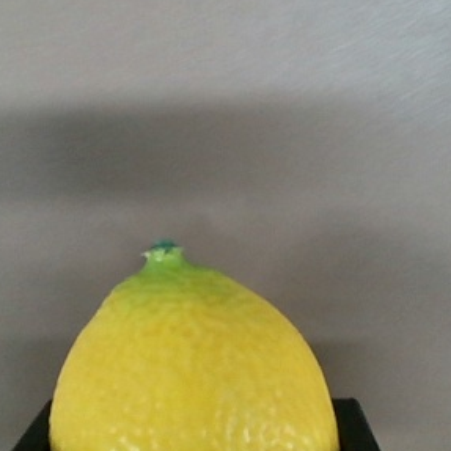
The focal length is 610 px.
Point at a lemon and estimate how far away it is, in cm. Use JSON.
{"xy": [194, 436], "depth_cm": 11.6}
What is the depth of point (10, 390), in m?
0.196
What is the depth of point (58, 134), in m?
0.178
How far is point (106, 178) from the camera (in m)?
0.179
